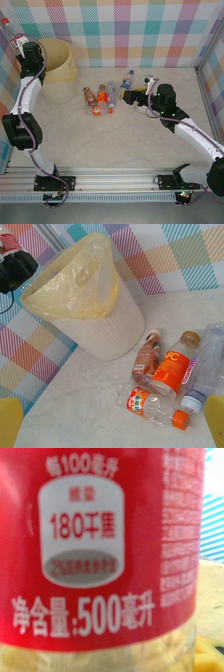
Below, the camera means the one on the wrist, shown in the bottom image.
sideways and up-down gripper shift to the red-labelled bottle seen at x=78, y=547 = Left: 0.3cm, up: 5.1cm.
